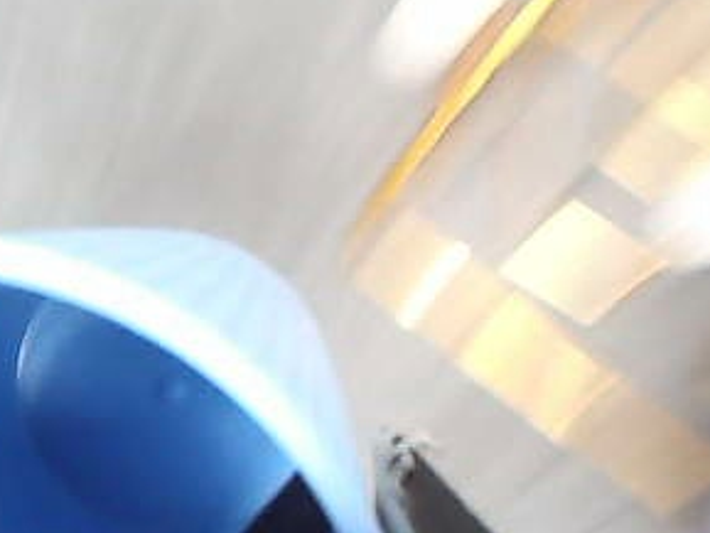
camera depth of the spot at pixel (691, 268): 35.8 cm
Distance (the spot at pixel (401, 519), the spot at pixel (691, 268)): 27.1 cm
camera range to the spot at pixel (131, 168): 38.5 cm
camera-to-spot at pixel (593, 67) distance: 38.1 cm
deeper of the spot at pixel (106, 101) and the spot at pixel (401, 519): the spot at pixel (106, 101)
